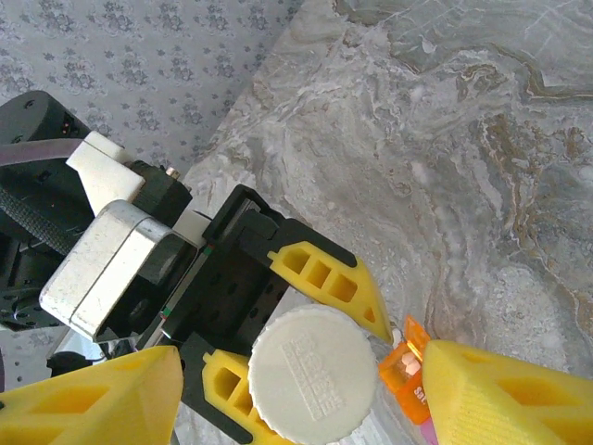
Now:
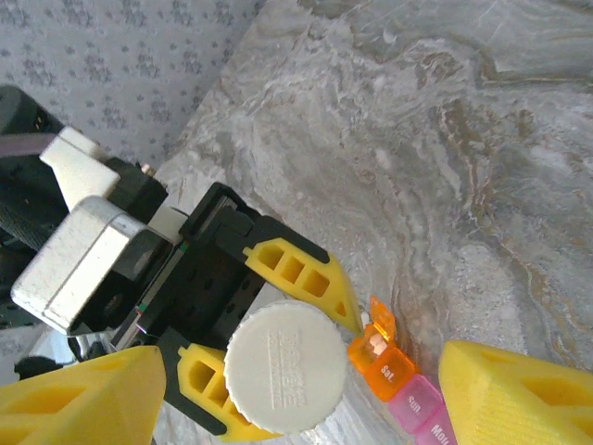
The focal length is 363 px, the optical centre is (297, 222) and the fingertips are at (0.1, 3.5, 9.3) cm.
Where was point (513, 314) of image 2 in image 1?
[557, 343]
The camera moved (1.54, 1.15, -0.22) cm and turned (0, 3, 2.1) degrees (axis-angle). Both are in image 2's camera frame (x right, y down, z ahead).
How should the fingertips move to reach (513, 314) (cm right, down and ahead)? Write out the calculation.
Same point in image 1: (557, 343)
Lens distortion: small, but there's too little parallax to triangulate reliably
Depth by eye ~ 28.2 cm
Right of the camera ~ 17.0 cm
Down from the camera ~ 7.2 cm
From the fingertips = (right, down, depth) - fingertips = (17.0, 7.2, 28.2) - (0.1, 3.5, 9.3) = (16.9, 3.7, 18.9) cm
Between the fingers? no
